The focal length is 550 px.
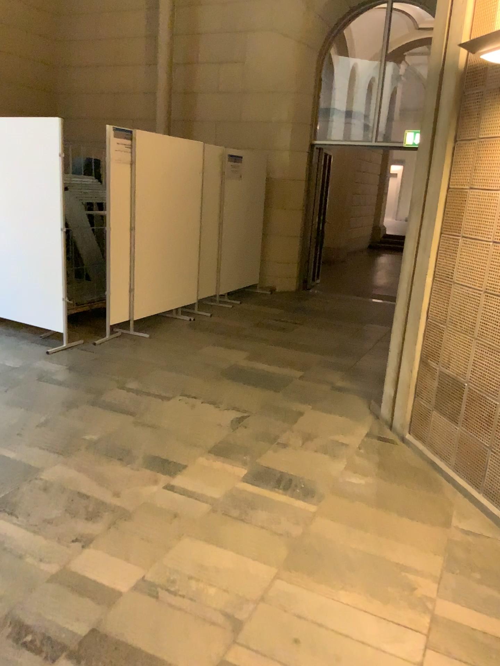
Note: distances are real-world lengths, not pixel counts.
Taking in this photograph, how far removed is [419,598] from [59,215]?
3906 mm

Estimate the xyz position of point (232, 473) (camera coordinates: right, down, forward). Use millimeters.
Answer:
(-93, 796, 2980)

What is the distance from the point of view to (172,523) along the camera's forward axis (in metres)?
2.52

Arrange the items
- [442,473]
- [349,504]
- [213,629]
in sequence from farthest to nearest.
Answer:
[442,473] > [349,504] > [213,629]

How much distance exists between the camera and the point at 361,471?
312 cm

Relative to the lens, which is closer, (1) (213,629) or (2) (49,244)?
(1) (213,629)

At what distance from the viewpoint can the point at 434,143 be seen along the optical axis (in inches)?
126

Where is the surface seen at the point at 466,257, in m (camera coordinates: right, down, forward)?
(1.17, -0.37, 2.98)

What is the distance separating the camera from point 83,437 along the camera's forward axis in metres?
3.26

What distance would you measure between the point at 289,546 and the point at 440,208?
2053 millimetres

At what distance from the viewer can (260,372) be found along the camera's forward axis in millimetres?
4617

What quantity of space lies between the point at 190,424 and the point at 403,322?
1.51 m

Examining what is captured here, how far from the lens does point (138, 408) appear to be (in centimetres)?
372

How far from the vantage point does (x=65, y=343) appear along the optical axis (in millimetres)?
4910

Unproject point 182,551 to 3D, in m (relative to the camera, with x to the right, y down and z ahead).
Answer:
(-0.28, 0.95, 2.33)

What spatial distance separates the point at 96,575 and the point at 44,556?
0.78ft

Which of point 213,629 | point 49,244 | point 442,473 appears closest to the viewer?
point 213,629

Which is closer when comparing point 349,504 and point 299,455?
point 349,504

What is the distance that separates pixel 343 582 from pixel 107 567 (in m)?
0.94

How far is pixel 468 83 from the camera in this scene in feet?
9.59

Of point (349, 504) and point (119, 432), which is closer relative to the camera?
point (349, 504)

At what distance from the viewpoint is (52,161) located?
15.0 feet

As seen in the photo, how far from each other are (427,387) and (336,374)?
1.39 metres
